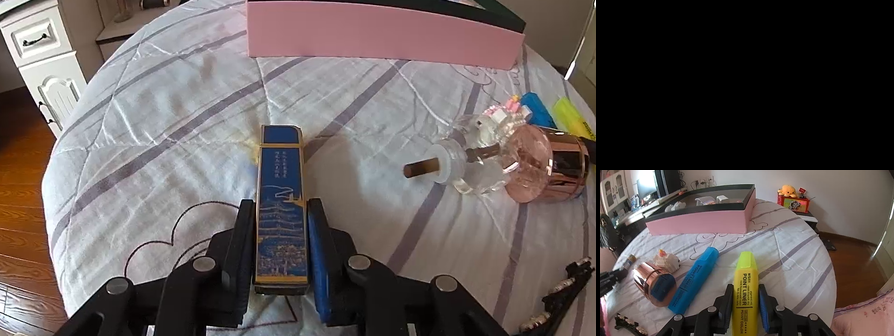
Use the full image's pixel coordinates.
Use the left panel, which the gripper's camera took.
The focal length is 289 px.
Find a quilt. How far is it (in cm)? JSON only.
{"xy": [171, 116], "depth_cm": 16.5}
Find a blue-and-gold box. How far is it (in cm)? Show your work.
Pixel: (280, 209)
Edges: (257, 208), (305, 210)
Apparent span = √((305 - 257)² + (210 - 208)²) = 48 px
Actual span ≈ 1.8 cm
Depth = focal length · actual span / apparent span = 289 · 1.8 / 48 = 10.8 cm
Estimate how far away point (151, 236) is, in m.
0.111
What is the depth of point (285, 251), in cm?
9.3
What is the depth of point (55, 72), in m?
0.774
